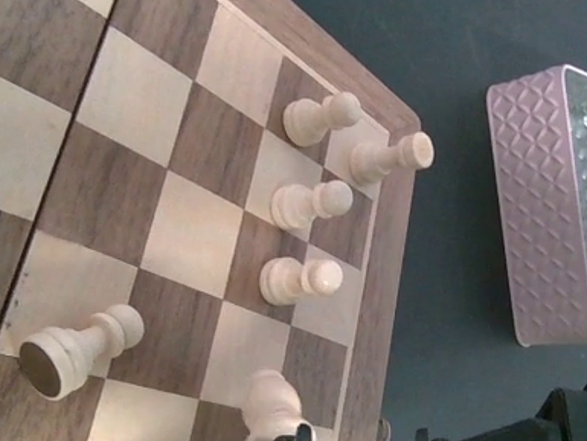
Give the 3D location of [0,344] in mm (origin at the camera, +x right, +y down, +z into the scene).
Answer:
(-67, 29, 143)

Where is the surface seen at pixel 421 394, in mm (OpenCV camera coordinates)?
(64, 87, 289)

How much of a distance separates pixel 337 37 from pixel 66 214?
0.553ft

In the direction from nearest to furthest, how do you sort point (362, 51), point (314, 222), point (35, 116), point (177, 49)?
1. point (35, 116)
2. point (177, 49)
3. point (314, 222)
4. point (362, 51)

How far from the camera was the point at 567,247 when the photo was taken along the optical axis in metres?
0.337

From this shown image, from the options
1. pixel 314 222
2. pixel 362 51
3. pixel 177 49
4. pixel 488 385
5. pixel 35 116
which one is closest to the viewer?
pixel 35 116

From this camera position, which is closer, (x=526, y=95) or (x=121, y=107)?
(x=121, y=107)

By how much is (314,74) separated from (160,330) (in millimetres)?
114

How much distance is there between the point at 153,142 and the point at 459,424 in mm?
227

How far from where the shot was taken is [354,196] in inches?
9.31

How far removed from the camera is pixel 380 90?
0.845 feet

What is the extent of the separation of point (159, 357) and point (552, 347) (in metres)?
0.322

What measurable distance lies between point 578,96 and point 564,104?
105mm

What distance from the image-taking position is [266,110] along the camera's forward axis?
0.690 ft

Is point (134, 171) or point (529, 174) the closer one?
point (134, 171)

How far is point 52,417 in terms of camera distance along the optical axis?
0.148 metres

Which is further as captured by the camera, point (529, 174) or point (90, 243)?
point (529, 174)

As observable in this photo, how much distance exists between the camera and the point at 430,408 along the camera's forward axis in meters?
0.293

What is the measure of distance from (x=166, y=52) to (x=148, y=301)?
74 millimetres

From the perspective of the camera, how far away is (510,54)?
1.344 ft

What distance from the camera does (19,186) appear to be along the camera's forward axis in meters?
0.151

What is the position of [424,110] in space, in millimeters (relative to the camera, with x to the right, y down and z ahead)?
(72, -60, 325)

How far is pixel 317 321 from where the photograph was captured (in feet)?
0.700
